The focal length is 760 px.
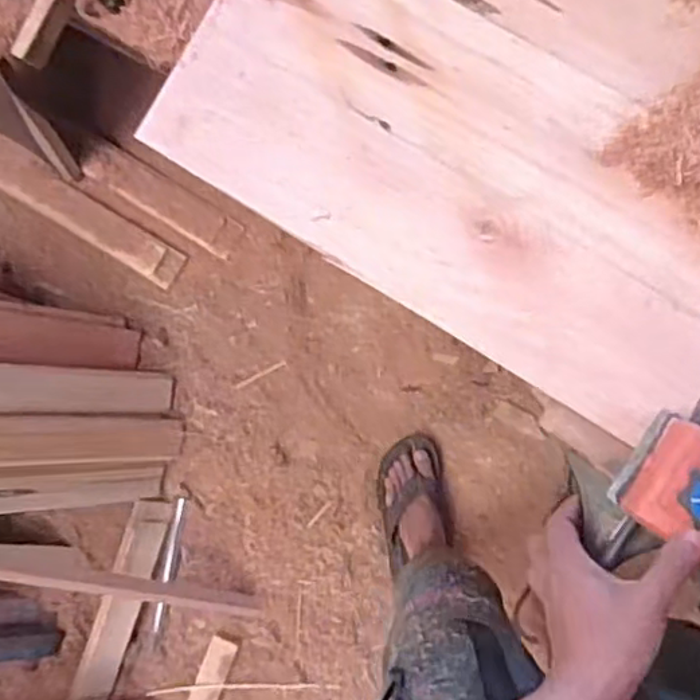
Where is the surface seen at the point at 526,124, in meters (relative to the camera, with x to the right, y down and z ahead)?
(0.135, -0.169, 0.564)

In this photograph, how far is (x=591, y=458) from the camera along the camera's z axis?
0.529 m

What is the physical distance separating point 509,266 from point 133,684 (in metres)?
1.411

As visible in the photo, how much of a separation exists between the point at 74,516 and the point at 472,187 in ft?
4.348

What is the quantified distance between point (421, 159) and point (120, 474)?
3.741 feet

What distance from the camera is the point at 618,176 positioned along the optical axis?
0.537 meters

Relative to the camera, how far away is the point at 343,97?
599mm

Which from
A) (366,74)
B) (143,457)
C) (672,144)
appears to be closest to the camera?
(672,144)

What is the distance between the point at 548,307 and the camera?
544 mm

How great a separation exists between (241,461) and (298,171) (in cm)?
101.5

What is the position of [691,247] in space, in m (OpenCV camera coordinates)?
(0.246, -0.073, 0.524)

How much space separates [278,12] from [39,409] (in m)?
0.981

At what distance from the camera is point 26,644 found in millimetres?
1707

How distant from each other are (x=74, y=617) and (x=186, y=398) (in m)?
0.517

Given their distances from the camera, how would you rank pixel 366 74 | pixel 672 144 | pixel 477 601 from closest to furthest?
pixel 672 144 < pixel 366 74 < pixel 477 601

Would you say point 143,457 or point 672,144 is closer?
point 672,144

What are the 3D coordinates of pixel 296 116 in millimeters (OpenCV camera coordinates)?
(-39, -183, 611)

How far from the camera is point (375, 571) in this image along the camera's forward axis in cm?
148.2

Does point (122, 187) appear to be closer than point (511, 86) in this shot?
No

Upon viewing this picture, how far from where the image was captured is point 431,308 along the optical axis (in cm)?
56.4

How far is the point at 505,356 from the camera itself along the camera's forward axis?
21.56 inches

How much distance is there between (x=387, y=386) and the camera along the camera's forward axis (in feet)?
4.962

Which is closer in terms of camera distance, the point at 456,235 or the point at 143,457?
the point at 456,235
